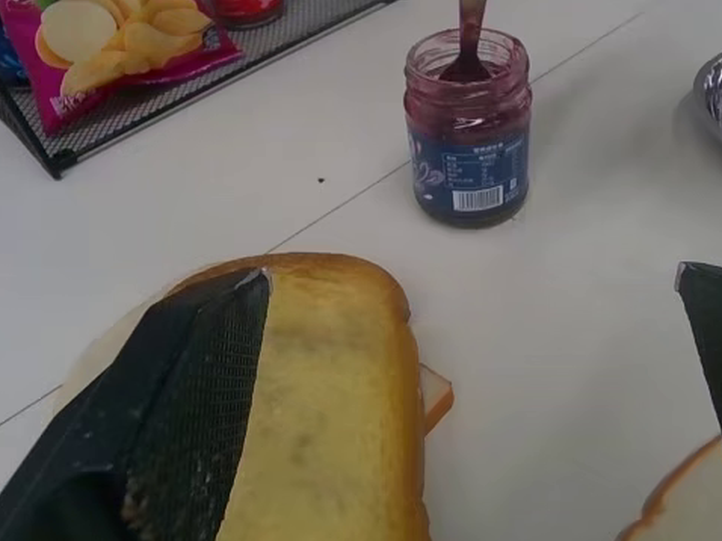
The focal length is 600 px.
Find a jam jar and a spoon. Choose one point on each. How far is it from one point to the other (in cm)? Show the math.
Jam jar: pixel (468, 127), depth ≈ 24.7 cm
Spoon: pixel (472, 3), depth ≈ 24.8 cm
Difference in the image plane ≈ 5.2 cm
Depth difference = 24.8 - 24.7 = 0.1 cm
Distance = sqrt(difference in the image plane^2 + depth difference^2) = sqrt(5.2^2 + 0.1^2) = 5.2 cm
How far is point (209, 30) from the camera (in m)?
0.398
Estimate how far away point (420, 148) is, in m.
0.265
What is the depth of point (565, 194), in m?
0.300
